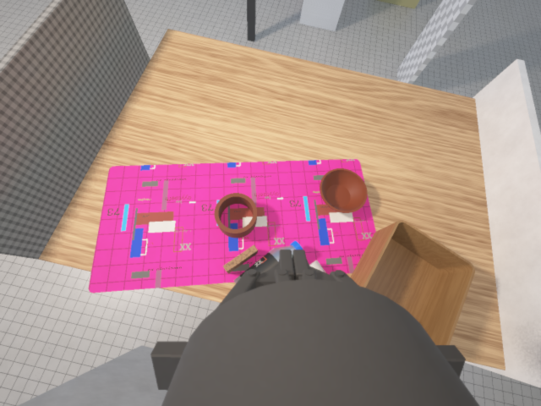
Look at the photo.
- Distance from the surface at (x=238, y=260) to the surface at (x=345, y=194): 12 inches
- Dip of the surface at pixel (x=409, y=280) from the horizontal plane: 0°
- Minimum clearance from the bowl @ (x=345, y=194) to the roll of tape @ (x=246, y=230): 6 inches
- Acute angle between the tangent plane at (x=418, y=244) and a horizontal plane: 90°
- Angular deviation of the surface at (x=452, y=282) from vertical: 0°
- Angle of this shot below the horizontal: 69°
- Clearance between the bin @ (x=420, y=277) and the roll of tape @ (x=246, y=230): 10 inches
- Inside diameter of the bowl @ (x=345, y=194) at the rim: 4 inches
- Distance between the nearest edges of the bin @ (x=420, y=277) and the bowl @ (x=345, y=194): 3 inches
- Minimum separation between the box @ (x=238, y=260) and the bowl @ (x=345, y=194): 8 inches
